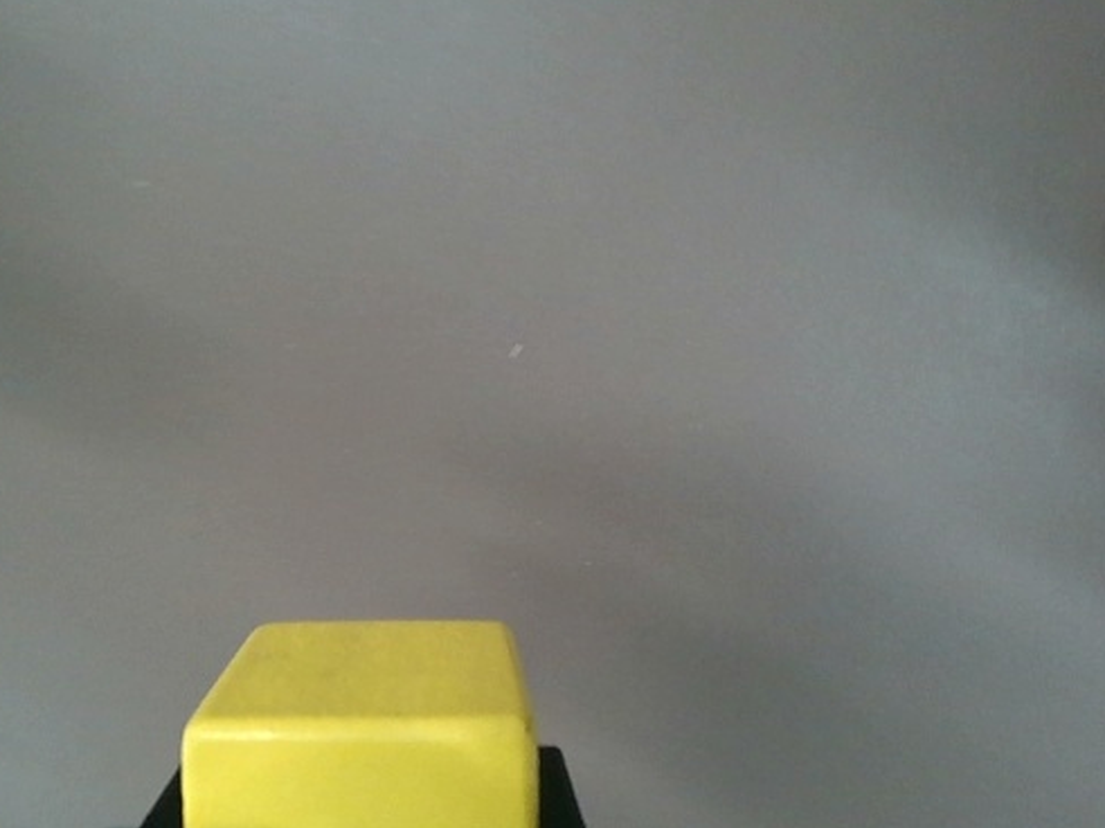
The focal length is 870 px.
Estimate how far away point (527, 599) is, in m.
0.404
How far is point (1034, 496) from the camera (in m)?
0.366
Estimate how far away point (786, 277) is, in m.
0.350
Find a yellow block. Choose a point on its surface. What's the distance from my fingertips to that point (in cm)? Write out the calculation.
Where the fingertips would meet: at (382, 793), depth ~ 16.4 cm
Yellow block: at (361, 781), depth ~ 12.3 cm
Ahead = object depth - fingertip depth = 12.3 - 16.4 = -4.1 cm
Right of the fingertips ~ 0.0 cm
Down from the fingertips ~ -1.7 cm
Straight-line distance = sqrt(ahead**2 + right**2 + down**2) = sqrt((-4.1)**2 + 0.0**2 + (-1.7)**2) = 4.4 cm
